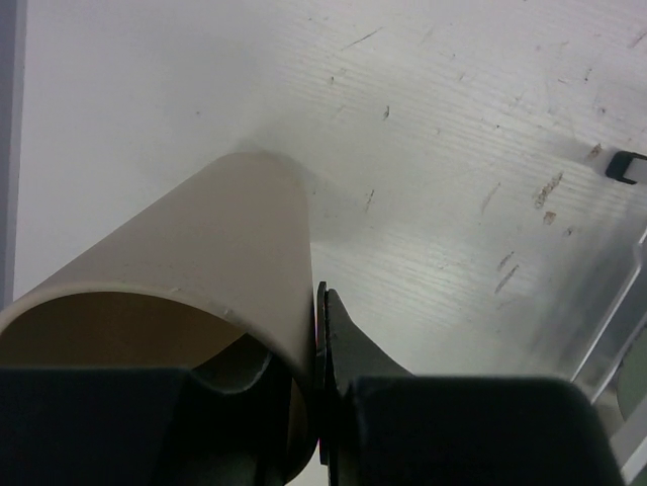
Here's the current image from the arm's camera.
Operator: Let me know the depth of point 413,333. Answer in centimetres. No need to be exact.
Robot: Roughly 25 cm from the viewpoint.
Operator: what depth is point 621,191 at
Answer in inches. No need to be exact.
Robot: That's 8 in.
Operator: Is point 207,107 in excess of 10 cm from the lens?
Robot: Yes.
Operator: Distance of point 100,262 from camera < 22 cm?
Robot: Yes.
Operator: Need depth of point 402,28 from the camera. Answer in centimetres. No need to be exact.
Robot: It's roughly 19 cm from the lens.
